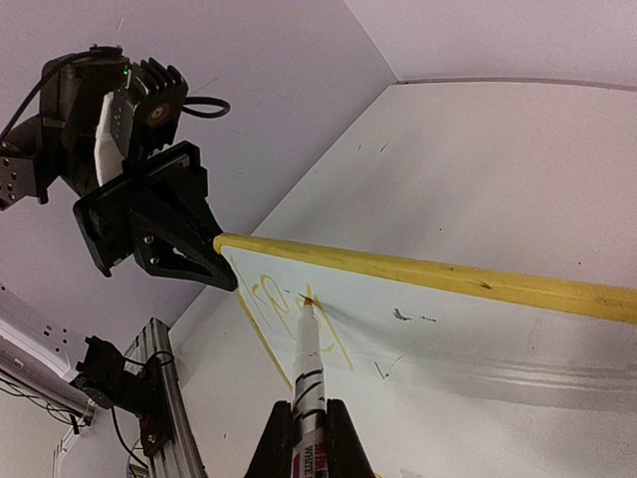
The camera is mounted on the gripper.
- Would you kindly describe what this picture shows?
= A gripper holds a white marker with a red tip against a yellow-edged white board with yellow lines on it, while a black robot gripper on the left holds the board's corner.
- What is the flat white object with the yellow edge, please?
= It looks like a whiteboard with yellow lines drawn on it.
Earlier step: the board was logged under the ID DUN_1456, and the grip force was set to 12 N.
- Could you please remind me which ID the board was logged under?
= DUN_1456
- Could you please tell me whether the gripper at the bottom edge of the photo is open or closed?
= Closed around an object
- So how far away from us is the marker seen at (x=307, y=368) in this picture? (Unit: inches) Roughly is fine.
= 4
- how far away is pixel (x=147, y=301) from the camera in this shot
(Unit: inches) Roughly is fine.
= 25
